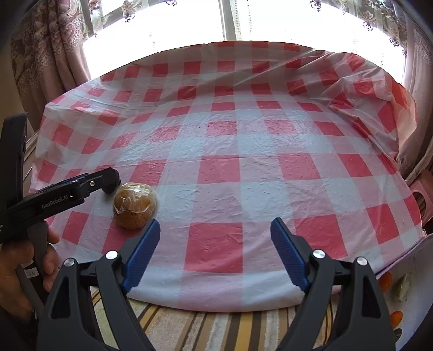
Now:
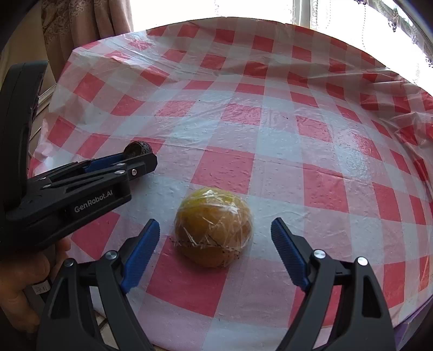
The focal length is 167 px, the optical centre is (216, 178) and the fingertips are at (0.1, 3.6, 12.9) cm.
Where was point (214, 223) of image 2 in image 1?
[125, 198]
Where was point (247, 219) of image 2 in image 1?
[146, 195]
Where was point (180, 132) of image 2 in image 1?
[124, 157]
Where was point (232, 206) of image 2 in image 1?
[136, 189]
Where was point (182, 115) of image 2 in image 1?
[127, 144]
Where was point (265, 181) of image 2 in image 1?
[170, 174]
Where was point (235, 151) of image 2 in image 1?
[154, 160]
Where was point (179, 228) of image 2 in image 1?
[113, 208]
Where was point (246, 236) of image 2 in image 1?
[146, 205]
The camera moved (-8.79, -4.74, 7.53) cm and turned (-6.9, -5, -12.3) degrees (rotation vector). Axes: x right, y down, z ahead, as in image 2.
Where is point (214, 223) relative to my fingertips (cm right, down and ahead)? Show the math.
Same point in image 1: (125, 198)
Lens distortion: too large to triangulate
Estimated depth ≈ 10.4 cm
Right of the camera = (x − centre x) × depth / focal length = (214 − 216) × 10.4 / 167 = -0.1 cm
Down from the camera = (y − centre y) × depth / focal length = (223 − 178) × 10.4 / 167 = 2.8 cm
Offset = (right, down, depth) − fingertips = (-0.1, 2.8, 10.4) − (0.1, 3.6, 12.9) = (-0.2, -0.8, -2.5) cm
Between the fingers? maybe
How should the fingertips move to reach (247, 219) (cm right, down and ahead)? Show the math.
Same point in image 1: (146, 195)
Lens distortion: too large to triangulate
Estimated depth ≈ 11.4 cm
Right of the camera = (x − centre x) × depth / focal length = (247 − 216) × 11.4 / 167 = 2.1 cm
Down from the camera = (y − centre y) × depth / focal length = (219 − 178) × 11.4 / 167 = 2.8 cm
Offset = (right, down, depth) − fingertips = (2.1, 2.8, 11.4) − (0.1, 3.6, 12.9) = (2.0, -0.8, -1.5) cm
Between the fingers? maybe
